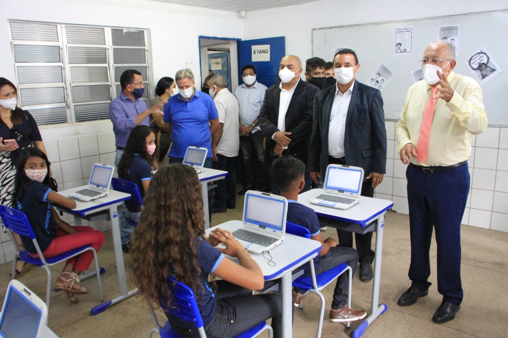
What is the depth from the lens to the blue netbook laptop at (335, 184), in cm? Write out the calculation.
Edges: (310, 202), (363, 169)
True size across the line of sight ≈ 40.1 cm
Apparent size = √((363 - 310)² + (202 - 169)²) = 62 px
Focal length ≈ 410 px
Distance = focal length · true size / apparent size = 410 · 40.1 / 62 = 265.2 cm
